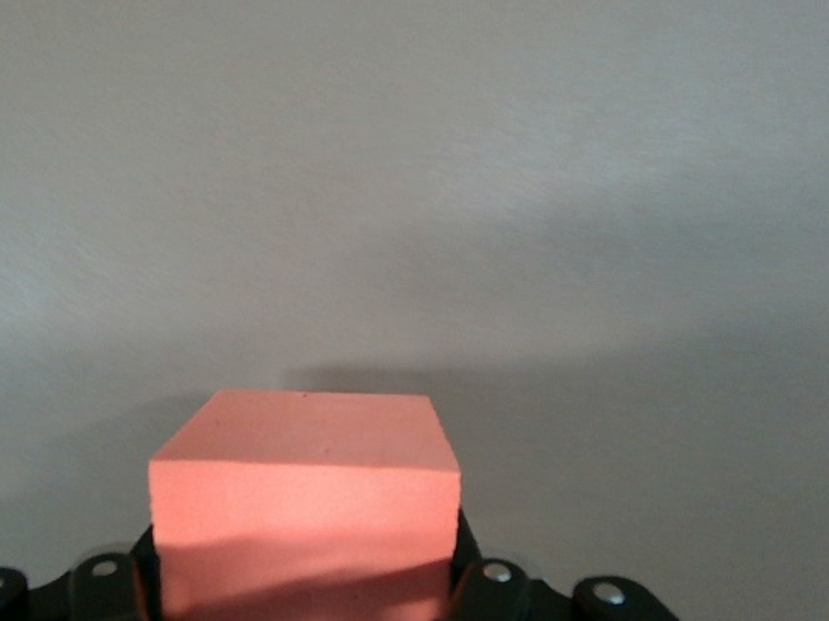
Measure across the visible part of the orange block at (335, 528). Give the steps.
True size ≈ 6.0 cm
Opposite edges: (154, 528), (455, 528)
Apparent size = 455 - 154 = 301 px
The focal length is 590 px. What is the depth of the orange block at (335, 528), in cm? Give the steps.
Distance = focal length * true size / apparent size = 590 * 6.0 / 301 = 11.8 cm
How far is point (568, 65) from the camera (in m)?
0.213
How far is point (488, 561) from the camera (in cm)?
11.6
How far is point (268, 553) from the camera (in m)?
0.116
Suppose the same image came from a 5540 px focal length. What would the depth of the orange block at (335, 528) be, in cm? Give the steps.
Distance = focal length * true size / apparent size = 5540 * 6.0 / 301 = 110.4 cm
